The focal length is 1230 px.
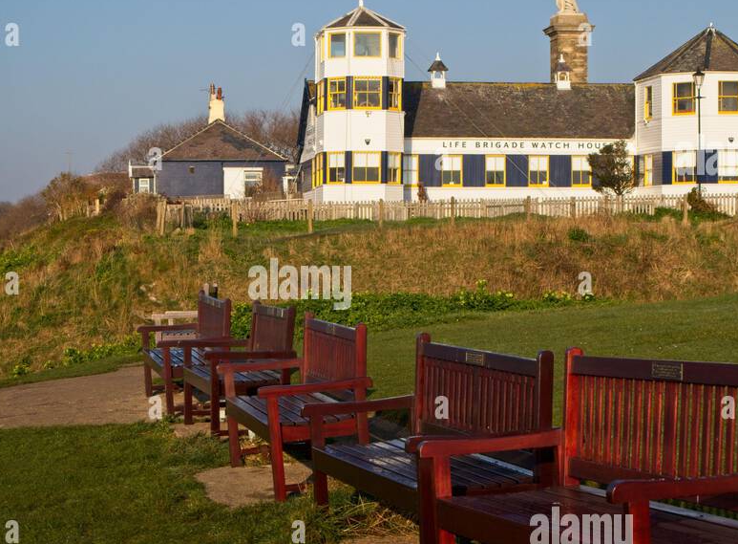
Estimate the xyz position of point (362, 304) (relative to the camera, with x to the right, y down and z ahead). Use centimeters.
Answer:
(-14, 65, 2479)

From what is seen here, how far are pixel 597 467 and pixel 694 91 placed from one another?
46375 millimetres

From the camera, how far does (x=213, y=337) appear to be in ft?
44.6

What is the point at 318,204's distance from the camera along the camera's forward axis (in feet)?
135

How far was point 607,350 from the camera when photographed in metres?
15.6

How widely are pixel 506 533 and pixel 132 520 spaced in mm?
3703

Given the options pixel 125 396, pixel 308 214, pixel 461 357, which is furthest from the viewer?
pixel 308 214

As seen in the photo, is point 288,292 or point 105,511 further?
point 288,292

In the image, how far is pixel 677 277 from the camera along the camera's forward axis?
28.3 meters

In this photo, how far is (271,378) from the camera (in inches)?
420

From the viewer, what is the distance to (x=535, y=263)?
28.7m

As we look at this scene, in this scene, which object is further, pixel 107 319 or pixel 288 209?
pixel 288 209

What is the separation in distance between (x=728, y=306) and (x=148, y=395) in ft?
33.0

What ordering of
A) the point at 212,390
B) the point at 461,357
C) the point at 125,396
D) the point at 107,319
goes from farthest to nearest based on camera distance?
the point at 107,319 > the point at 125,396 > the point at 212,390 > the point at 461,357

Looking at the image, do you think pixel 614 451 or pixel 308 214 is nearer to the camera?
pixel 614 451

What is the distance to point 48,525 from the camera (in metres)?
8.08

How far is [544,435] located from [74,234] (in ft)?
96.5

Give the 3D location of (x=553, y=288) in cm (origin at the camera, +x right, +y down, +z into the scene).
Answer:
(413, 37, 2799)

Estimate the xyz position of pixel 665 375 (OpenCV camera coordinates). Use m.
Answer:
(1.30, 0.45, 5.46)

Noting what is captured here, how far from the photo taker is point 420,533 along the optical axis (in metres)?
5.95

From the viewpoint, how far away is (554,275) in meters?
28.4

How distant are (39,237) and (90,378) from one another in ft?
68.3

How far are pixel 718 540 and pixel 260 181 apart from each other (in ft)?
202
